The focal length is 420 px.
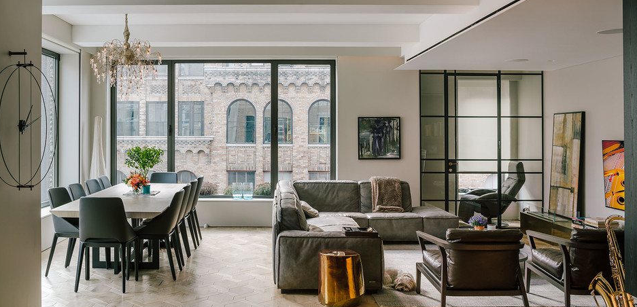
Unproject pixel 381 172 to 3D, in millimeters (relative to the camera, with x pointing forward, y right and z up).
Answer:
(7130, 1057, -316)

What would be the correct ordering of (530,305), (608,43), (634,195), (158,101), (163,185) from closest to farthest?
(634,195) < (530,305) < (608,43) < (163,185) < (158,101)

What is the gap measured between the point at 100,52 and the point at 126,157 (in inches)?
111

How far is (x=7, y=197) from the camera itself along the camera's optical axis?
10.3 ft

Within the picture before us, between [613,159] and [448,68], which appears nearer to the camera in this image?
[613,159]

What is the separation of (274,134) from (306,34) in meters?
1.99

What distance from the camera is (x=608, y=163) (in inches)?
220

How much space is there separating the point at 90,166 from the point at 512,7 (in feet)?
20.9

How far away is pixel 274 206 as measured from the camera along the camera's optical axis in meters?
4.61

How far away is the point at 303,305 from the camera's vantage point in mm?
3647

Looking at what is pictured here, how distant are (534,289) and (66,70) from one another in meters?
6.89

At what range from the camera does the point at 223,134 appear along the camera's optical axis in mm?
7283

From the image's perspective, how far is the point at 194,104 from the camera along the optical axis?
7262mm

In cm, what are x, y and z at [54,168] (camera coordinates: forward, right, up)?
(634, -397, -23)

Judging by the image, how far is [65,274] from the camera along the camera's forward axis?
4.45 metres

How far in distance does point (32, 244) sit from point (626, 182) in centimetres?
411

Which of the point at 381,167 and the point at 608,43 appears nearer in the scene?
the point at 608,43

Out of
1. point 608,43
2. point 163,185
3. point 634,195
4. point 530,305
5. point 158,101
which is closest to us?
point 634,195

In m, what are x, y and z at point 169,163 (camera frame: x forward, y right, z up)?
(7.25, -2.56, -0.17)

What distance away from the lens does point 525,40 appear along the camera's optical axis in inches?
180

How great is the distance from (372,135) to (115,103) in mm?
4418

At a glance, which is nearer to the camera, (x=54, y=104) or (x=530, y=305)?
(x=530, y=305)

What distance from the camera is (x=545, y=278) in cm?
369
